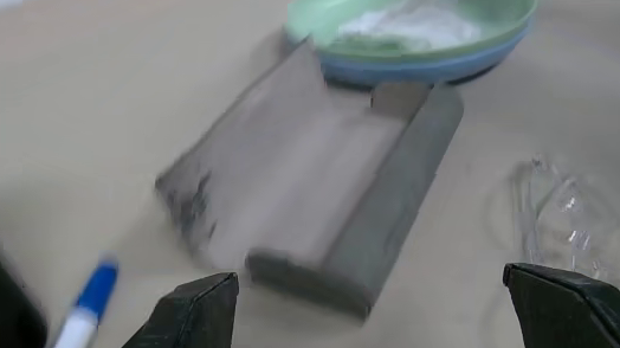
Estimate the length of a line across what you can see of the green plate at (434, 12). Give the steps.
Real span ≈ 17.4 cm
Edge pixels: (287, 22), (535, 6)
Span in the image = √((535 − 287)² + (22 − 6)²) = 249 px
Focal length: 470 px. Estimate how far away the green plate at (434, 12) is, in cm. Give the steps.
Distance = focal length × real span ÷ span in the image = 470 × 17.4 ÷ 249 = 32.8 cm
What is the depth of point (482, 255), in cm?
20.1
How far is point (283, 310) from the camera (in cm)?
19.1
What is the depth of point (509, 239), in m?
0.20
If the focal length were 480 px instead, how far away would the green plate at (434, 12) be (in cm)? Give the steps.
Distance = focal length × real span ÷ span in the image = 480 × 17.4 ÷ 249 = 33.5 cm
